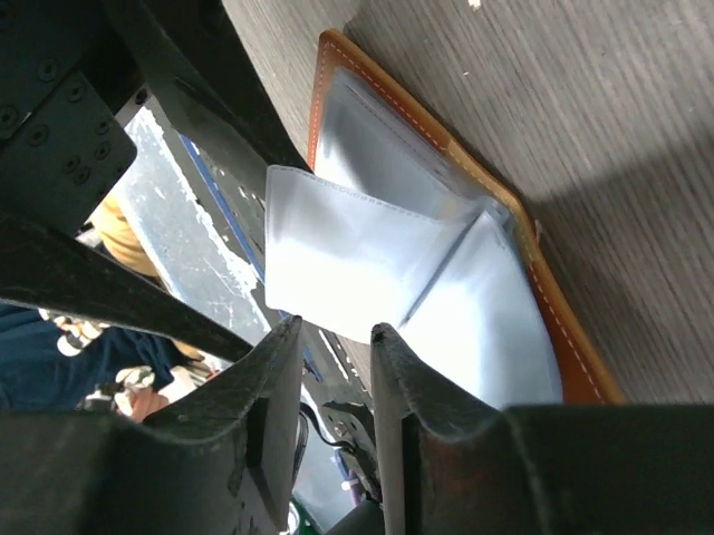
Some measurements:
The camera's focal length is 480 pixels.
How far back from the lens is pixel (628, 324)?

12.4 cm.

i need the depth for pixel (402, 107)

14.5 cm.

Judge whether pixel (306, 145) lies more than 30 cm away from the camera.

No.

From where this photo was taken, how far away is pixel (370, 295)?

16.4 cm.

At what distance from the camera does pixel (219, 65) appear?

11.5 cm.

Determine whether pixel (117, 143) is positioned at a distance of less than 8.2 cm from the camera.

No.

